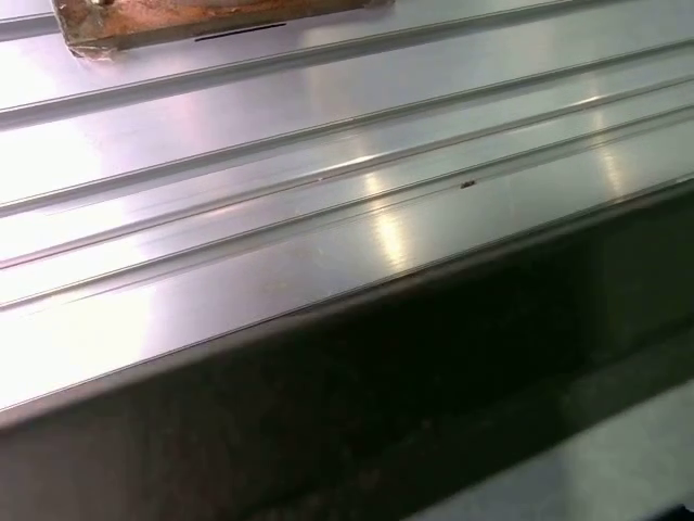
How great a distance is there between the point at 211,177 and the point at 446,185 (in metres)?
0.117

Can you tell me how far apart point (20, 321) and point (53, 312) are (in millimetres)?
13

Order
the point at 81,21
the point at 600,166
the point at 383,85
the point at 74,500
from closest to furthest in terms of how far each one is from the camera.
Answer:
the point at 74,500 → the point at 81,21 → the point at 383,85 → the point at 600,166

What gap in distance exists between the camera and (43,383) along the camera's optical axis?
174 millimetres

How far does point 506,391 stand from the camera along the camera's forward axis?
212 millimetres

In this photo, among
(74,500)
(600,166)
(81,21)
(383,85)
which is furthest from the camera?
(600,166)

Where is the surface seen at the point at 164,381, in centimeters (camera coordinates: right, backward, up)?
(-7.6, -18.0, -4.9)

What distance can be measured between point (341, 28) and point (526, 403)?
20.8 centimetres

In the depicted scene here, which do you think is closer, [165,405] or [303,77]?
[165,405]

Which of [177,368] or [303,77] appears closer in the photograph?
[177,368]

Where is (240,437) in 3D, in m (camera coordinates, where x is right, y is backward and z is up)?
(-0.044, -0.178, -0.072)

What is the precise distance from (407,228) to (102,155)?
144 mm

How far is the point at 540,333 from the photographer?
21.7 cm

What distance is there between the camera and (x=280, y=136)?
206 millimetres

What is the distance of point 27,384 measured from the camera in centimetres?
17.3

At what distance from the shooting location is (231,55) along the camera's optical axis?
0.203 meters

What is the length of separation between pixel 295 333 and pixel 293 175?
0.075 meters

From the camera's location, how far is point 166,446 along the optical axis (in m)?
0.171

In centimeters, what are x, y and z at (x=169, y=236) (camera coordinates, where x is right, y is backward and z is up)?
(-7.8, -19.2, 1.3)

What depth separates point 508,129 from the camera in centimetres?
23.4

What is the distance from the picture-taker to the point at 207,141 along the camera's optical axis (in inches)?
7.80

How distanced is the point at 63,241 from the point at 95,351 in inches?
1.92

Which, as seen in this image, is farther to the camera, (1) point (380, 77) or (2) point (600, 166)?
(2) point (600, 166)
